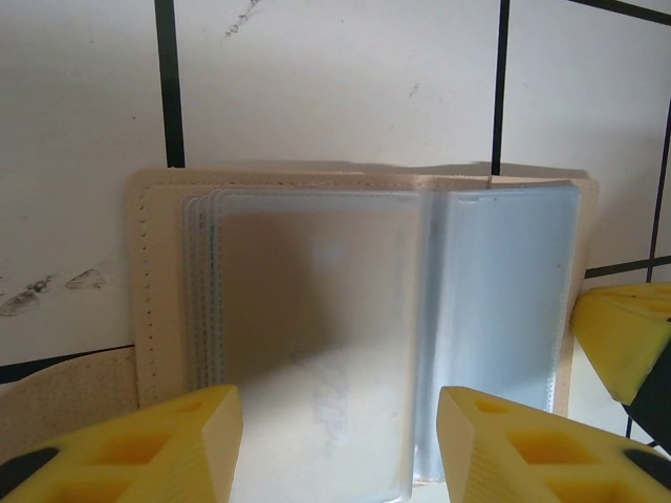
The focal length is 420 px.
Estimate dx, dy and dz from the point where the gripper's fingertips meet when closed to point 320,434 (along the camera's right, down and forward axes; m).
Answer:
(-0.005, 0.017, 0.023)

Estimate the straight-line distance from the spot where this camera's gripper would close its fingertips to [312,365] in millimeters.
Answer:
19

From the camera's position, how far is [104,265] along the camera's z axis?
3.60 inches

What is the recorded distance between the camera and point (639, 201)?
174 millimetres

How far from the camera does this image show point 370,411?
122 mm

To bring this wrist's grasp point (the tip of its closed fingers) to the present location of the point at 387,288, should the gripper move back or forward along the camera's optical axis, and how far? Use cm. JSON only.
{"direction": "forward", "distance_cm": 2.1}

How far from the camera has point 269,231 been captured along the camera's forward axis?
10.1cm

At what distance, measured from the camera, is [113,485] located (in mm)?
58

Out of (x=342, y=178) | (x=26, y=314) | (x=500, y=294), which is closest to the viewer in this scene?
(x=26, y=314)

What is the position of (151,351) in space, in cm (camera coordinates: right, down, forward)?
(-4.3, 2.3, 9.7)

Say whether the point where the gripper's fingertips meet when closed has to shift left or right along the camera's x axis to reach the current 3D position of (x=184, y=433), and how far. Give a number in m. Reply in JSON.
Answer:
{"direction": "left", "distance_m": 0.027}

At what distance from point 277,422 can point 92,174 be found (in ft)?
0.247

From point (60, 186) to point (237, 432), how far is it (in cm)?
6.5

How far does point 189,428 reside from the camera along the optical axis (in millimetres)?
71

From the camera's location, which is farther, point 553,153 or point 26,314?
point 553,153

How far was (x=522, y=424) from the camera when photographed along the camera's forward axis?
7.2cm

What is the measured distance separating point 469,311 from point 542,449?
60 millimetres

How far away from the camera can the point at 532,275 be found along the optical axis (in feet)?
0.458

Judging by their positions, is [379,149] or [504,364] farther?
[504,364]

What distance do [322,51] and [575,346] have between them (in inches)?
5.95

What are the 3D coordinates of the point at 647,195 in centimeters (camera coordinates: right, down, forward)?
(13.4, -2.5, 17.6)

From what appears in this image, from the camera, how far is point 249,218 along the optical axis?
9.9cm

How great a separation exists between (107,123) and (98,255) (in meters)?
0.028

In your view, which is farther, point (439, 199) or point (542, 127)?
point (542, 127)

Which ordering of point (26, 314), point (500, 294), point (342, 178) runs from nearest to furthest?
point (26, 314), point (342, 178), point (500, 294)

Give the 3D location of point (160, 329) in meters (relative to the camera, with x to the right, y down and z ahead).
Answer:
(-0.041, 0.018, 0.098)

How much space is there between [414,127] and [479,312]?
2.40 inches
